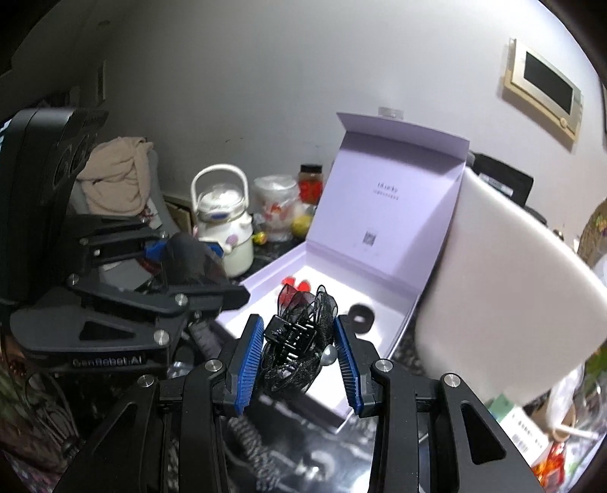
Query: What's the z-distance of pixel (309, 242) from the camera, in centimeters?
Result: I'd estimate 42.5 cm.
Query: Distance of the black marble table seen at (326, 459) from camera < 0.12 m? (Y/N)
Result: N
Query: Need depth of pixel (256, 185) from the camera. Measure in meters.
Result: Maybe 0.475 m.
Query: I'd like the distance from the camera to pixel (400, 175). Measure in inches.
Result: I'd say 13.2 in.
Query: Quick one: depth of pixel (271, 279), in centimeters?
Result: 38.4 cm, roughly.
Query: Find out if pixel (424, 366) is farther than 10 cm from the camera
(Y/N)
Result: Y
